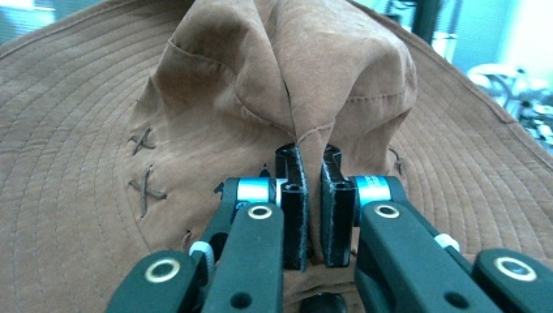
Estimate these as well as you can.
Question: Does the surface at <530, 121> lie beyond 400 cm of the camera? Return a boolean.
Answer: false

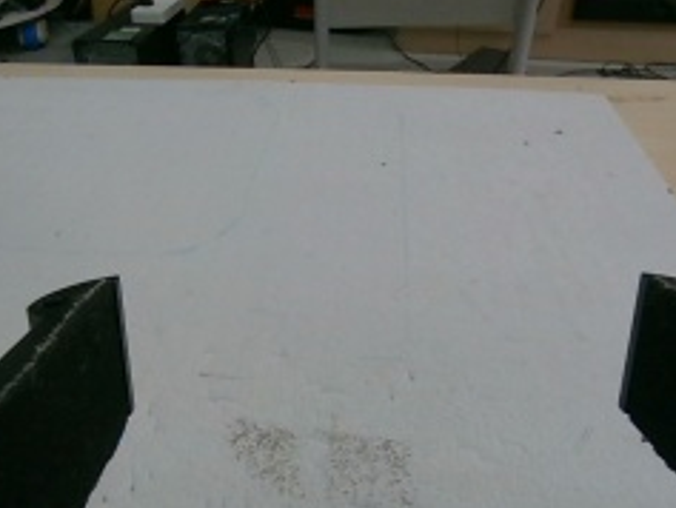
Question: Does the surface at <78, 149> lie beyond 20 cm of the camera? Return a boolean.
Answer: true

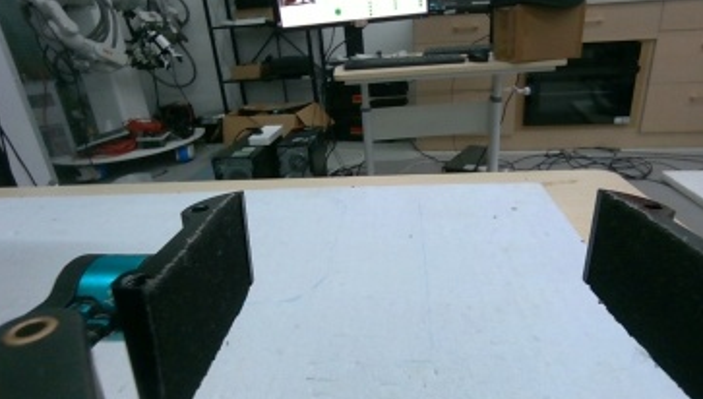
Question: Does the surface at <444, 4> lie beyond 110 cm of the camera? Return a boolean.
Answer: true

